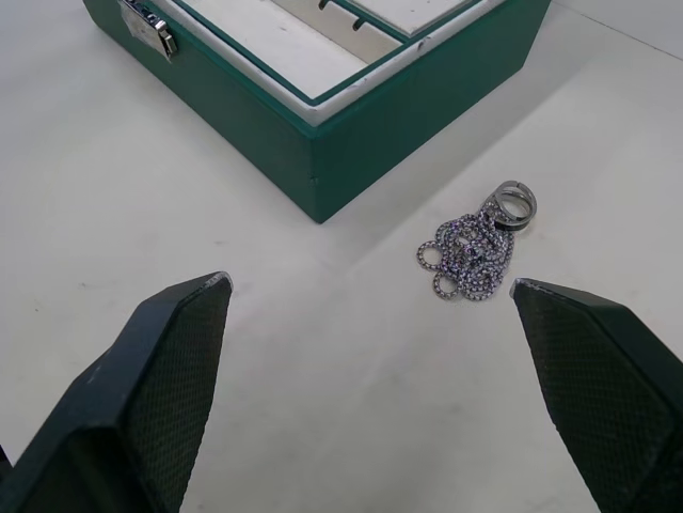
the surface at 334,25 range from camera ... 189 mm
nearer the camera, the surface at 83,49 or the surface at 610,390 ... The surface at 610,390
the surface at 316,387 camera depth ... 160 mm
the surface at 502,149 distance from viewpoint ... 221 mm
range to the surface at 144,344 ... 64 mm
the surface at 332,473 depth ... 142 mm
